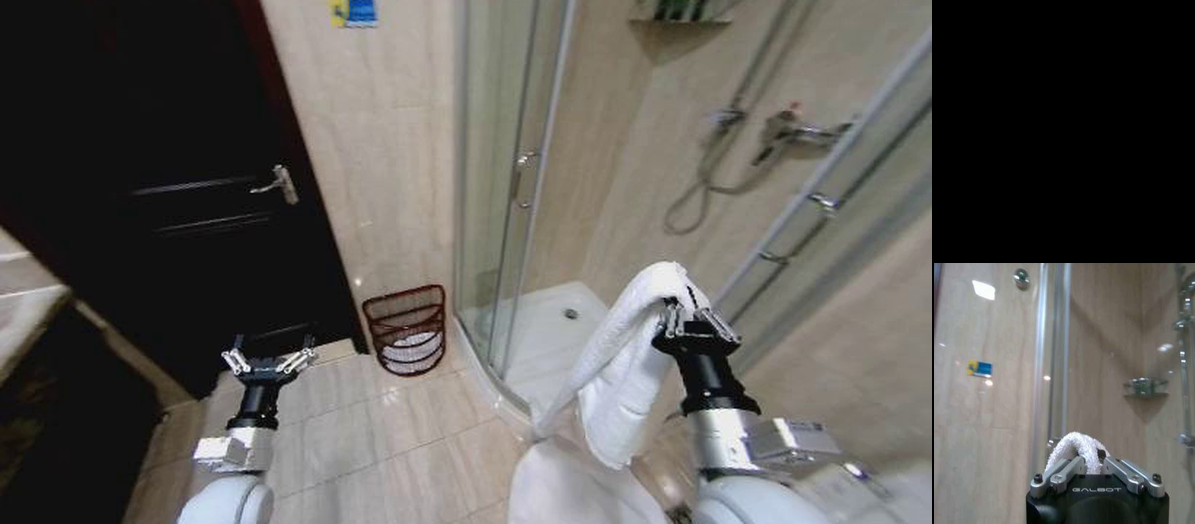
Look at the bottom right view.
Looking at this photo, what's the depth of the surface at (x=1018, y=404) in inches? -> 42.5 inches.
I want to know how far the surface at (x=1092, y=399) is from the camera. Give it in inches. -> 48.6 inches.
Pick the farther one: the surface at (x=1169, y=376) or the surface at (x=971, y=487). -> The surface at (x=1169, y=376).
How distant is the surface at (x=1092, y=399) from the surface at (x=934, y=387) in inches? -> 35.4 inches.
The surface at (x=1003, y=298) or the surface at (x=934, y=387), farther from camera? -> The surface at (x=1003, y=298).
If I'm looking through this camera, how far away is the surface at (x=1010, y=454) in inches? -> 40.4 inches.
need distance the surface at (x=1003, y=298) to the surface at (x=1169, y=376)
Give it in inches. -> 45.9 inches.
